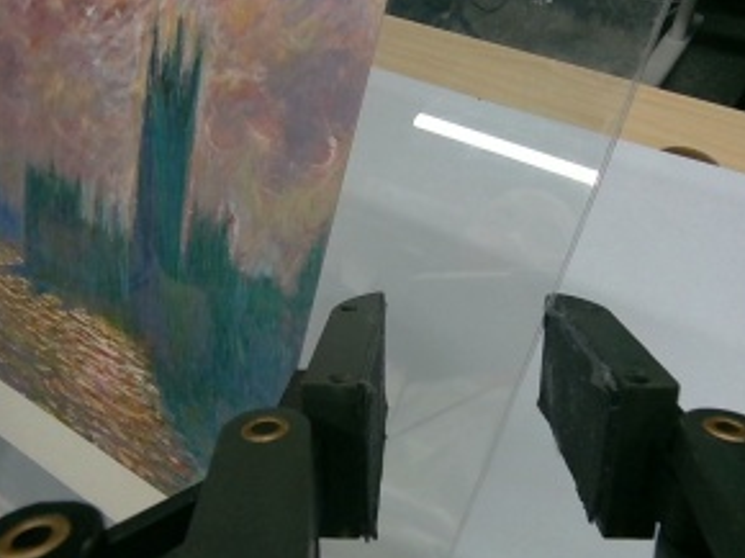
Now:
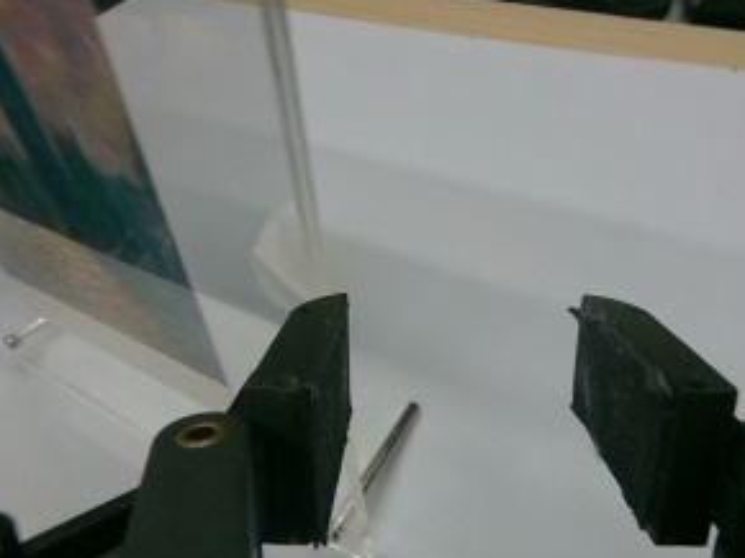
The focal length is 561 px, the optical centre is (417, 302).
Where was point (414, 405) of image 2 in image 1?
out of view
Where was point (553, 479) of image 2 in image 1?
out of view
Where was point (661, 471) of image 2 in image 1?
on the gripper
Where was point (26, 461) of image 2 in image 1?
out of view
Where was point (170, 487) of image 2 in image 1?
on the gripper
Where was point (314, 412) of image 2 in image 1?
on the gripper
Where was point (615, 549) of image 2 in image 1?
out of view
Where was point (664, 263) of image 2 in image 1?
hidden
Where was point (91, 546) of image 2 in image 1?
on the gripper
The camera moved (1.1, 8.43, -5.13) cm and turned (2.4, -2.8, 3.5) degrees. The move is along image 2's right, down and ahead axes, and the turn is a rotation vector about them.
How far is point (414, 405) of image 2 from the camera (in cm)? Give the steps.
Same point in image 1: out of view, so can't triangulate
Depth by eye ≈ 26.2 cm
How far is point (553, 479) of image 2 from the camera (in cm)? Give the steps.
Same point in image 1: out of view, so can't triangulate
Depth by eye ≈ 23.3 cm
